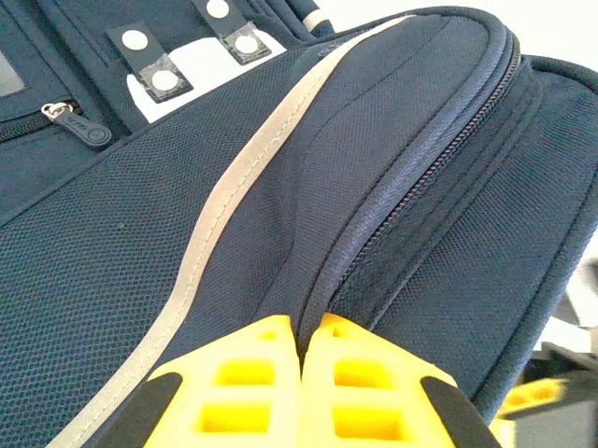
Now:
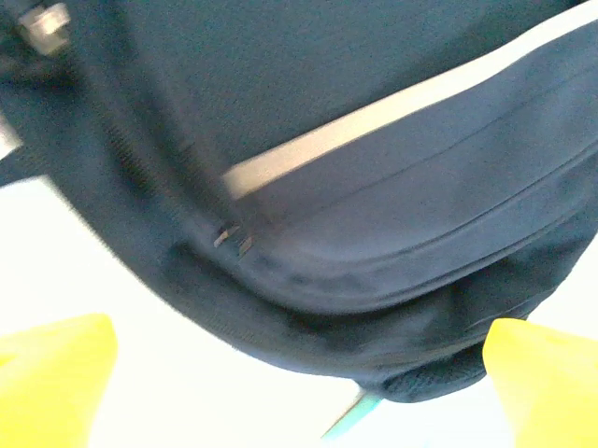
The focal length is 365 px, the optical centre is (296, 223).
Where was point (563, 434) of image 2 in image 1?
on the gripper
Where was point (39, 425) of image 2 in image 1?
on the gripper
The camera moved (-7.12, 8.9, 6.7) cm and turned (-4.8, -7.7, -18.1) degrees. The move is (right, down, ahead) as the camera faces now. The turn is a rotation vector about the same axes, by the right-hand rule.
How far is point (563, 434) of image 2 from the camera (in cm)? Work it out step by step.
Match in image 1: it moves with the camera, so can't triangulate
Estimated depth ≈ 6.8 cm
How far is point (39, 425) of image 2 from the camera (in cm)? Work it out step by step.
Match in image 1: it moves with the camera, so can't triangulate
Estimated depth ≈ 7.0 cm
